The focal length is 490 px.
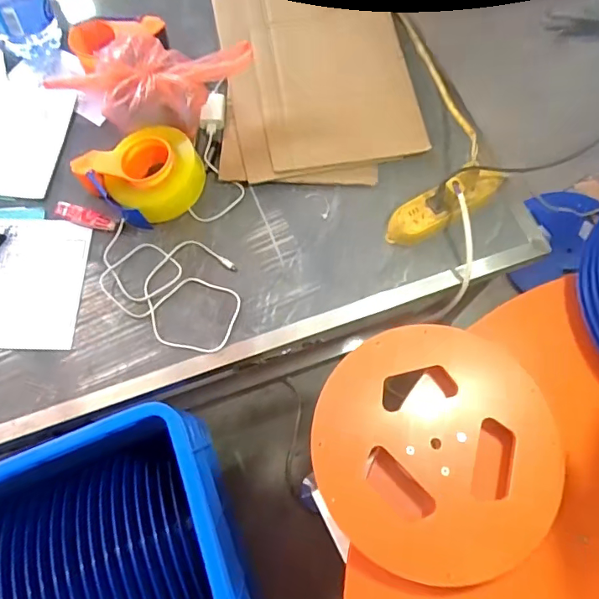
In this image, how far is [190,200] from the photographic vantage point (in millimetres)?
734

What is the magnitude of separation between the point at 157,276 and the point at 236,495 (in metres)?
0.576

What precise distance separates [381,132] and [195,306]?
1.292 feet

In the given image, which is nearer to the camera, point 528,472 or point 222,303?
point 528,472

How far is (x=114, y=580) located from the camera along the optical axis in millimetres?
685

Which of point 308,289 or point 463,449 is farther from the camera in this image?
point 308,289

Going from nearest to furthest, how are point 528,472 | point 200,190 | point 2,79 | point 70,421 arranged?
point 528,472
point 70,421
point 200,190
point 2,79

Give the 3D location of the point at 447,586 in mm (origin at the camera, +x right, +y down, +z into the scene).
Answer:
(152, 295, 501)

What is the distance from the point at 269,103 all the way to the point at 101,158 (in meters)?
0.275

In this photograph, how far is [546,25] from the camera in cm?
144.1

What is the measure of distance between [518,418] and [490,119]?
0.867 m

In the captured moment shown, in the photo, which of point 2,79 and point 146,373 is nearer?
point 146,373

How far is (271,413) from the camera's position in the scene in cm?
105.5

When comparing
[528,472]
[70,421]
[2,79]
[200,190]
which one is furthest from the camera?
[2,79]

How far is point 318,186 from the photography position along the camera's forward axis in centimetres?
76.3

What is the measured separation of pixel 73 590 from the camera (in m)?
0.680

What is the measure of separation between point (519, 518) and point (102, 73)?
80.0cm

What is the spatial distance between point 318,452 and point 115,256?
0.424 meters

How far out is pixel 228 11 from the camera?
85.5cm

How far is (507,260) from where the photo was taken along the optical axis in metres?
0.718

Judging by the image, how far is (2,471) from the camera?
2.034ft

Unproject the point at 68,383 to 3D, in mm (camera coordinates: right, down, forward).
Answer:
(-323, 118, 682)

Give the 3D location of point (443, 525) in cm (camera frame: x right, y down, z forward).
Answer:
(15.3, 24.1, 52.0)
